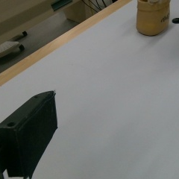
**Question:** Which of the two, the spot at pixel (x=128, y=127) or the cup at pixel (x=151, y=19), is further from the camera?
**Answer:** The cup at pixel (x=151, y=19), I'd say.

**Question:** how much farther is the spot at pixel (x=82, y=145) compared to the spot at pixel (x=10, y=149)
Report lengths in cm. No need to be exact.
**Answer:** Around 18 cm deeper.

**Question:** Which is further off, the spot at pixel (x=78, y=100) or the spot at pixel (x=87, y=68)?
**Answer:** The more distant is the spot at pixel (x=87, y=68).

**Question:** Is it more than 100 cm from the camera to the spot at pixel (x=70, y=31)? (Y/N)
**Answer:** N.

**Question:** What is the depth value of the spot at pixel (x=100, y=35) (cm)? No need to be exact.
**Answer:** Looks like 45 cm.

